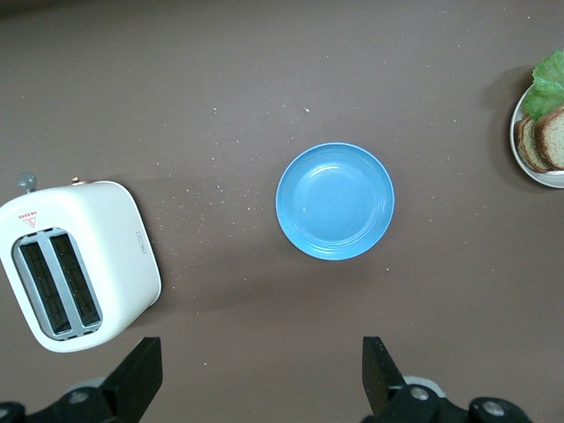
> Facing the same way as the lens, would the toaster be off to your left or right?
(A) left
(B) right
(A) left
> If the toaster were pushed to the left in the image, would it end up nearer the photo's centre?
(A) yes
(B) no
(B) no
